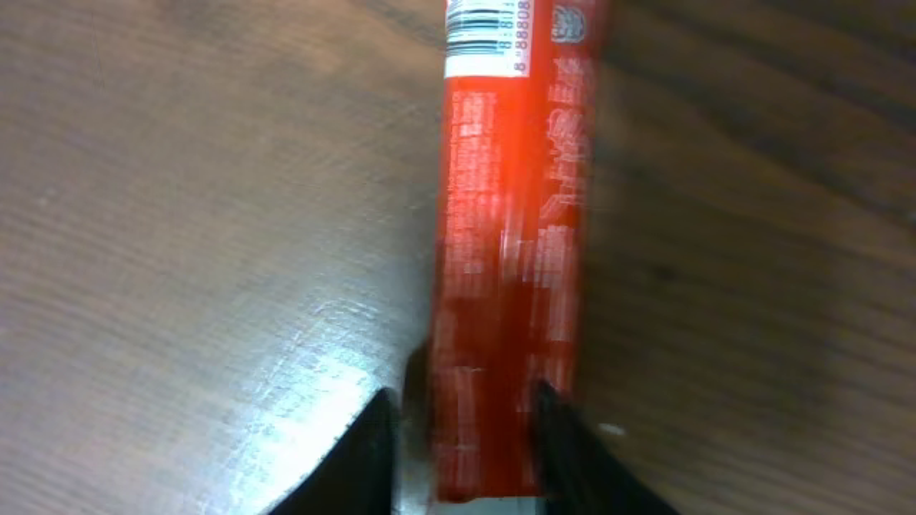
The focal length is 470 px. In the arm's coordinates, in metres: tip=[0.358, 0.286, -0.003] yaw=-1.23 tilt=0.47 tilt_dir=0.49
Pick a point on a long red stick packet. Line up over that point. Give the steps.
Long red stick packet: pixel (523, 42)
Where the gripper would land: (452, 425)
Gap right in the picture ≈ 0.014 m
Gap up in the picture ≈ 0.076 m
Picture right, in the arm's axes = (cos(yaw), sin(yaw)) = (cos(-1.23), sin(-1.23)) = (0.334, -0.942)
Picture up, in the arm's axes = (-sin(yaw), cos(yaw)) = (0.942, 0.334)
Move = gap right × picture right + gap up × picture up = 0.014 × (0.334, -0.942) + 0.076 × (0.942, 0.334) = (0.076, 0.012) m
New position = tip + move = (0.358, 0.286) + (0.076, 0.012) = (0.434, 0.298) m
Length of the move = √(0.076² + 0.012²) = 0.077 m
Lined up already (within 0.02 m)? 0.077 ≥ 0.02, so no
